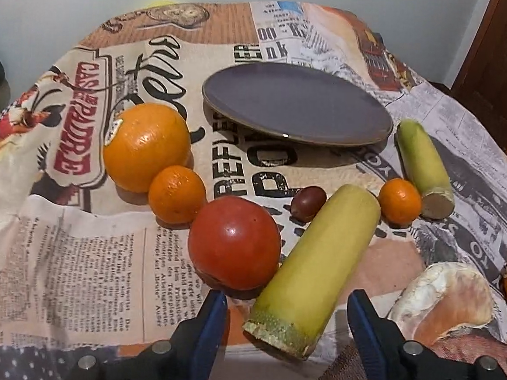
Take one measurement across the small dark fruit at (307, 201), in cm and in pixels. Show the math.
Actual span ≈ 2.6 cm
Opposite edges: (294, 219), (318, 187)
Apparent span = sqrt((318 - 294)^2 + (219 - 187)^2) = 40 px
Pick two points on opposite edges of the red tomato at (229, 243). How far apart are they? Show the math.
Actual span ≈ 4.8 cm
Opposite edges: (190, 226), (279, 265)
Apparent span = sqrt((279 - 190)^2 + (265 - 226)^2) = 97 px
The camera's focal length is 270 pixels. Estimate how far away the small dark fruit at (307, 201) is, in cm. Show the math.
Depth = focal length * actual span / apparent span = 270 * 2.6 / 40 = 17.6 cm
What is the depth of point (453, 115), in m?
0.323
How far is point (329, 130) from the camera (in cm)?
23.0
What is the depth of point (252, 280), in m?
0.128
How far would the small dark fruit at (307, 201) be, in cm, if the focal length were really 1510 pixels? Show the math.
Depth = focal length * actual span / apparent span = 1510 * 2.6 / 40 = 98.2 cm
